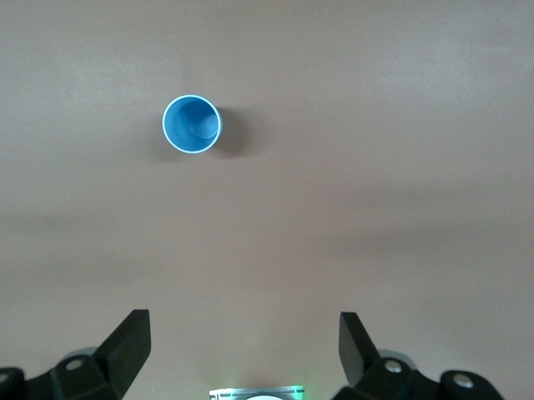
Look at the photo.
Q: I'm trying to aim at the cup — tell me the sideways and up/down shift.
A: Left by 11.3cm / up by 14.8cm
Q: Forward gap along the gripper's pointing direction between gripper tips and the cup?
A: 39.1cm
